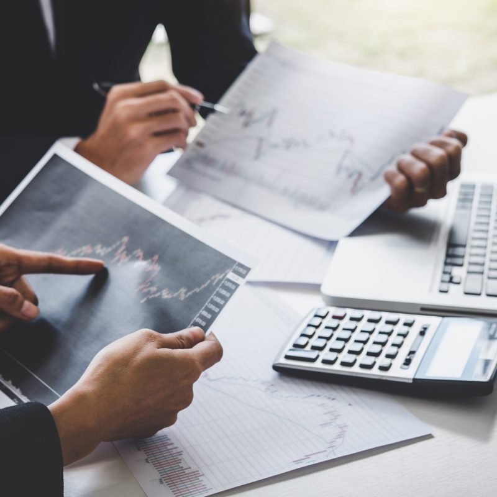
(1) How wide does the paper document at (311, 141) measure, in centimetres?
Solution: 18 centimetres.
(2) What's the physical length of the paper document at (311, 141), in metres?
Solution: 0.28 metres.
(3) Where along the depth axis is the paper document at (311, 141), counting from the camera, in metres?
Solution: 0.97 metres.
